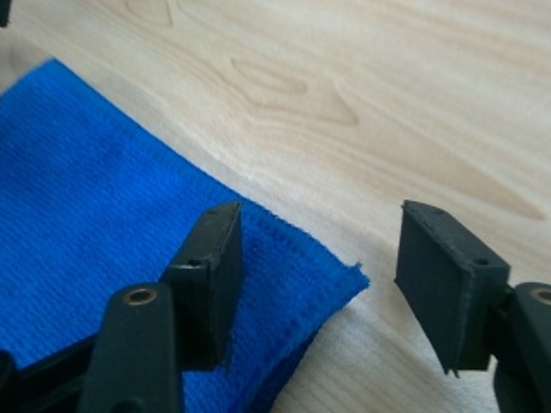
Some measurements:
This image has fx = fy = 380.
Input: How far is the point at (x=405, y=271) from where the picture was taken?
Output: Roughly 9.1 cm
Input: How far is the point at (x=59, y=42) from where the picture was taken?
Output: Roughly 17.6 cm
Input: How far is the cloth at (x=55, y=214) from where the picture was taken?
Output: Roughly 12.4 cm
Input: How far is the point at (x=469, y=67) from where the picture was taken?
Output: Roughly 14.8 cm
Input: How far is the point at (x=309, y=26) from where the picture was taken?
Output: Roughly 16.5 cm
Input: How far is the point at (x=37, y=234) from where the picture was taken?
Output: Roughly 12.6 cm
